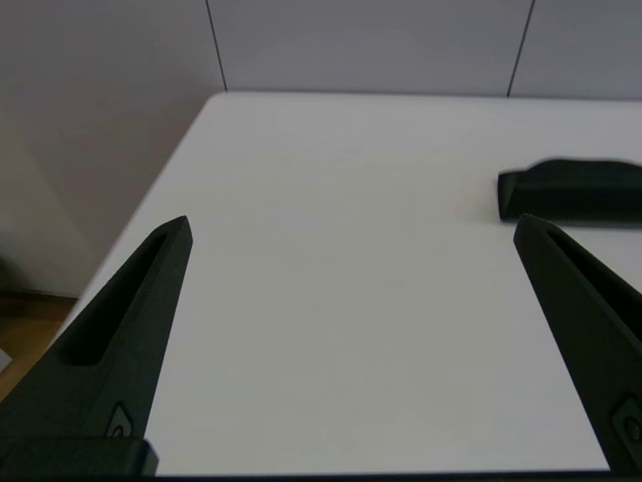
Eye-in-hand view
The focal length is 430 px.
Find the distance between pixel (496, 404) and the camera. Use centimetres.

Estimated at 30 centimetres.

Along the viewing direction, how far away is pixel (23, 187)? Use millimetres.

Around 843 millimetres.

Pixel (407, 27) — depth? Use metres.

I'd say 0.54 metres.

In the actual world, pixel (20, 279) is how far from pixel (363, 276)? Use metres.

Around 1.10 metres, point to point.

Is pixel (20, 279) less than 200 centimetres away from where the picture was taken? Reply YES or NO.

YES

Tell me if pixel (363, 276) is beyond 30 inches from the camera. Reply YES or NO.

NO

